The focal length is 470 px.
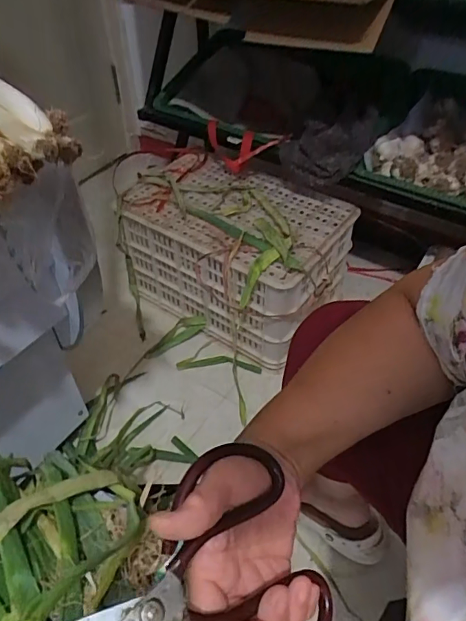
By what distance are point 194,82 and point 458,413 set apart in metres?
0.735

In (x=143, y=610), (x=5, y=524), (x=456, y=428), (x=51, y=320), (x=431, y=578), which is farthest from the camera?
(x=51, y=320)

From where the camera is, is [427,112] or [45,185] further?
[427,112]

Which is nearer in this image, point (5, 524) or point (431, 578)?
point (431, 578)

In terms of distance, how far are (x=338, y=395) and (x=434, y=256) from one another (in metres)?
0.698

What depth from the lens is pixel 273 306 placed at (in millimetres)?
885

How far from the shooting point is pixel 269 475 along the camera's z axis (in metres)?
0.320

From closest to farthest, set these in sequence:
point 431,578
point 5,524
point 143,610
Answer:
point 143,610 < point 431,578 < point 5,524

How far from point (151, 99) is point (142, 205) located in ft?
0.633

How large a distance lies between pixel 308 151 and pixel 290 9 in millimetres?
298

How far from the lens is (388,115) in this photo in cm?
84.5

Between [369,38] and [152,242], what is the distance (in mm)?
521

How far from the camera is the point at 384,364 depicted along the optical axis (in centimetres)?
37.5

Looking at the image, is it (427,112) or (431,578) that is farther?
(427,112)

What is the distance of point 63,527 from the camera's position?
45.0 cm

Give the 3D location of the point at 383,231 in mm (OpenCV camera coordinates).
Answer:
(324, -170, 1005)

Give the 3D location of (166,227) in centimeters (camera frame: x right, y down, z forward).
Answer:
(-12.8, -16.0, 89.9)

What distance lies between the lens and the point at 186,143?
921 mm

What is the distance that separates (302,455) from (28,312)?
0.402 metres

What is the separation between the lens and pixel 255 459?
12.67 inches

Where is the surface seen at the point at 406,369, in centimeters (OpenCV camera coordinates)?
(14.1, 4.8, 37.7)

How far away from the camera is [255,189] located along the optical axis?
91.2 cm

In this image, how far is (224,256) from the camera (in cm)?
84.7
